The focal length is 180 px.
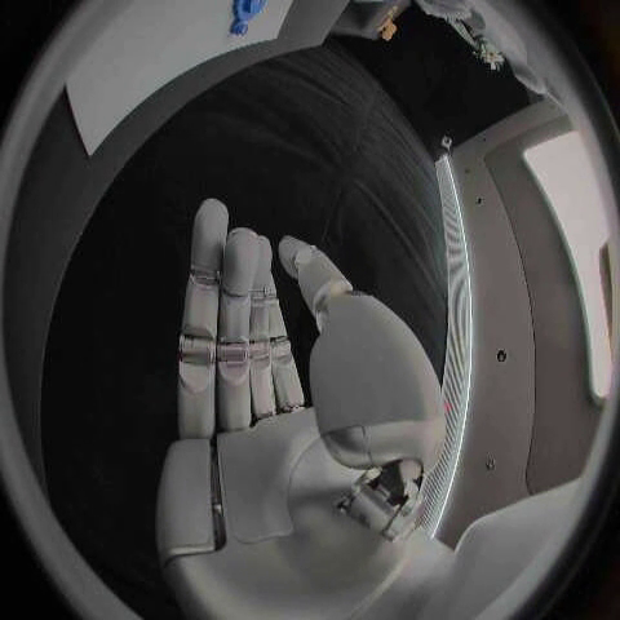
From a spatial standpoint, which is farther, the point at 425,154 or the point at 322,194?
the point at 425,154

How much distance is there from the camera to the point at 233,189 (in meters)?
0.58

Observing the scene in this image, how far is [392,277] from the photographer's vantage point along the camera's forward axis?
98.1cm

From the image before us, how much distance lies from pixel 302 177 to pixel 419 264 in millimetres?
1032

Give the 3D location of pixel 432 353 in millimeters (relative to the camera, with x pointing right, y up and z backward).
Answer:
(1003, -275, -1145)

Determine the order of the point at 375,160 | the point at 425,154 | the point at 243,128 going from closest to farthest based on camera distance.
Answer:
the point at 243,128 → the point at 375,160 → the point at 425,154

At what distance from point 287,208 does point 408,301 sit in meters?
0.90

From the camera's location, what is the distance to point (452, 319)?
1.31 metres

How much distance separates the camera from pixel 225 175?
564mm

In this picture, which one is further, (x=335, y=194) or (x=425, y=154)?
(x=425, y=154)

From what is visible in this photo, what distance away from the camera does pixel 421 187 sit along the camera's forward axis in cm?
146.2

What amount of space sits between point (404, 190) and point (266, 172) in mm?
1238

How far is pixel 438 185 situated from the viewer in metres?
1.86

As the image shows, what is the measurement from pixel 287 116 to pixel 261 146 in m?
0.28

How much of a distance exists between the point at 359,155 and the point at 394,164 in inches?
20.14

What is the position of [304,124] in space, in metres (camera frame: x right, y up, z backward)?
(-0.002, 0.836, -0.776)

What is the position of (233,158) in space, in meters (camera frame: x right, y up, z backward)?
(-0.293, 0.499, -0.581)

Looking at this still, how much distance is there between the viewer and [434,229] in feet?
4.85

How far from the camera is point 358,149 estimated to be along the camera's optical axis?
3.220ft

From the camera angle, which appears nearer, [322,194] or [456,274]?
[322,194]

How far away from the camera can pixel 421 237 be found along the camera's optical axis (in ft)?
4.18

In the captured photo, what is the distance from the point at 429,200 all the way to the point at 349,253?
1579 mm

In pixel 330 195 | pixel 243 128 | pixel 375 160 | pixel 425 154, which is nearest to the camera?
pixel 243 128
